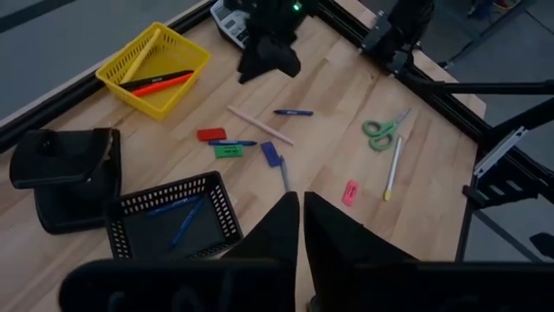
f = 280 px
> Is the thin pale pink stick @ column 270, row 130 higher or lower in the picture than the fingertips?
Higher
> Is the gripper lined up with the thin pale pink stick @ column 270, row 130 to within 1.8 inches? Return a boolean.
False
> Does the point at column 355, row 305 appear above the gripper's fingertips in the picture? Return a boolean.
False
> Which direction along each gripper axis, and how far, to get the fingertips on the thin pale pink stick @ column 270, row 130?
1.1 inches left / 3.1 inches down / 16.8 inches forward
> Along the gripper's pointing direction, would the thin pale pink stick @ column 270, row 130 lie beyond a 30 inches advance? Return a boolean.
False
